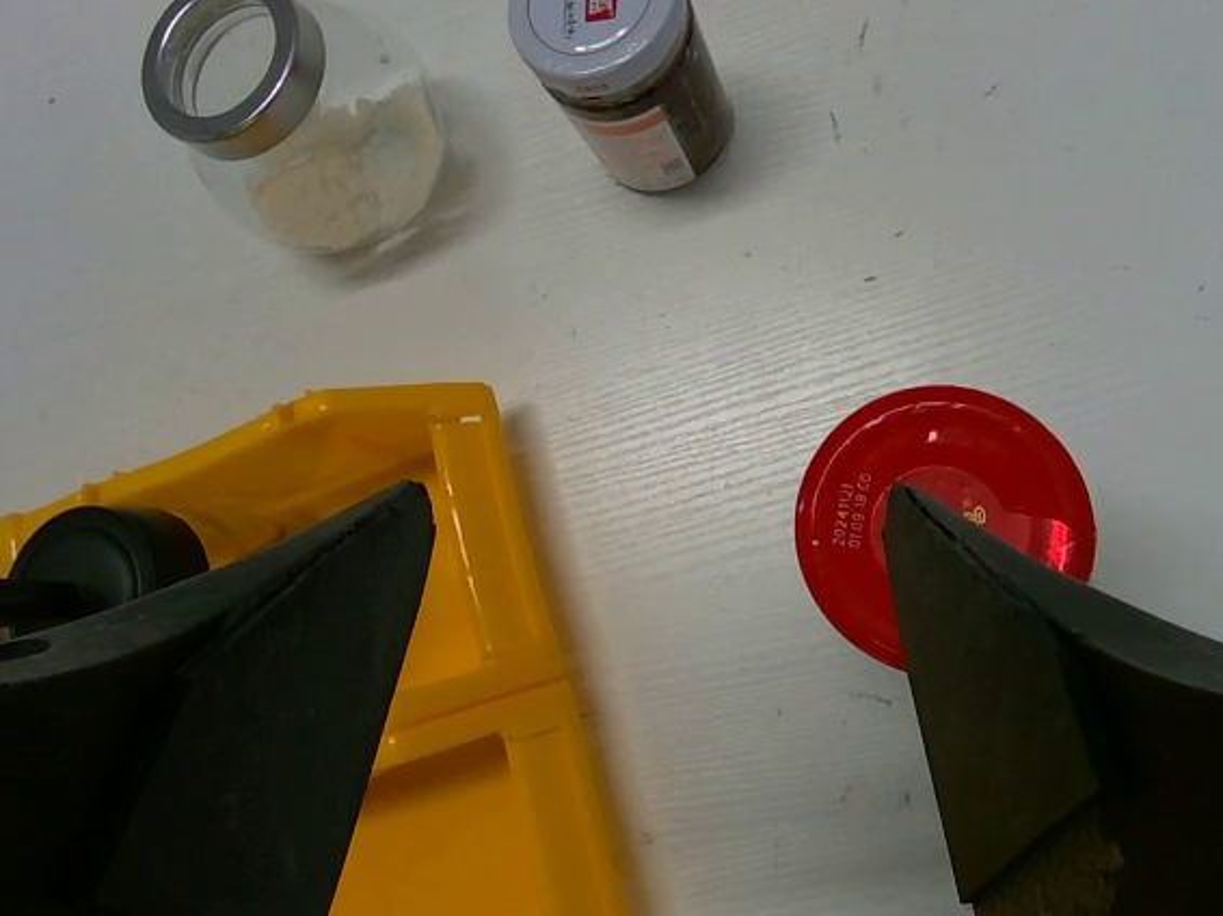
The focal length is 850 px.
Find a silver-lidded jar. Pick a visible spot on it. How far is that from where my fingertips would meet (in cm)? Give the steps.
Where the fingertips would meet: at (656, 504), depth ≈ 14.9 cm
Silver-lidded jar: at (299, 104), depth ≈ 30.7 cm
Forward = object depth − fingertip depth = 30.7 − 14.9 = 15.8 cm
Right of the fingertips ≈ -13.7 cm
Down from the fingertips ≈ -12.8 cm
Distance = √(forward² + right² + down²) = √(15.8² + (-13.7)² + (-12.8)²) = 24.5 cm
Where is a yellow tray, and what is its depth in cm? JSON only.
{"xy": [482, 817], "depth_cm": 33.6}
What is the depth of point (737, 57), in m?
0.372
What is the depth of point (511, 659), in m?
0.305
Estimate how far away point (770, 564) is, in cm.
33.1
